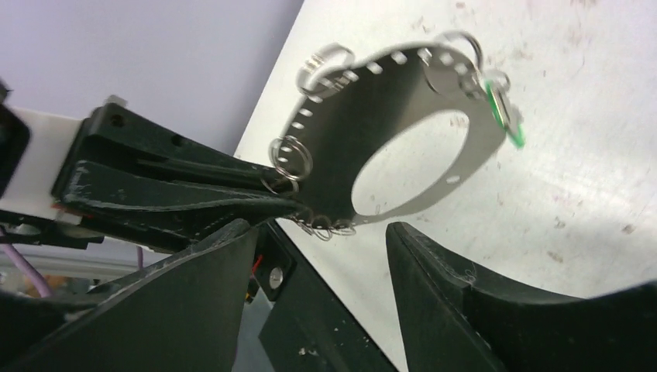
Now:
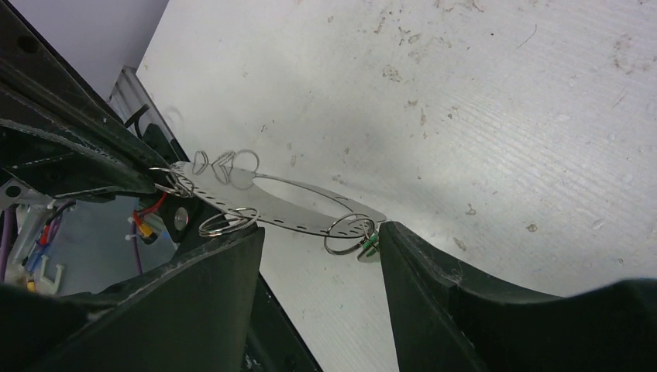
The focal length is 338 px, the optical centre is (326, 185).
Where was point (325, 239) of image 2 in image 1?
hidden
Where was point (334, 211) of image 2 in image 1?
hidden
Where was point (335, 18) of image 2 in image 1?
hidden
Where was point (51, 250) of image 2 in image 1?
hidden
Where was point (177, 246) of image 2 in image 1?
[272, 305]
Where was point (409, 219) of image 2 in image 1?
[498, 243]
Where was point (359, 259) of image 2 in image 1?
hidden
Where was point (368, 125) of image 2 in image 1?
[444, 167]
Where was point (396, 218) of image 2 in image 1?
[485, 244]
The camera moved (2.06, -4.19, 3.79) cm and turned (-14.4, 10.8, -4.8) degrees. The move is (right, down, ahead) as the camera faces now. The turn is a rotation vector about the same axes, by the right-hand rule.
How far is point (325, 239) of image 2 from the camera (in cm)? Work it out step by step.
In image 1: hidden, so can't triangulate
Depth by eye ≈ 29.6 cm
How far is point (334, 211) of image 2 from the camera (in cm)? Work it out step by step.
In image 1: hidden, so can't triangulate
Depth by eye ≈ 29.6 cm
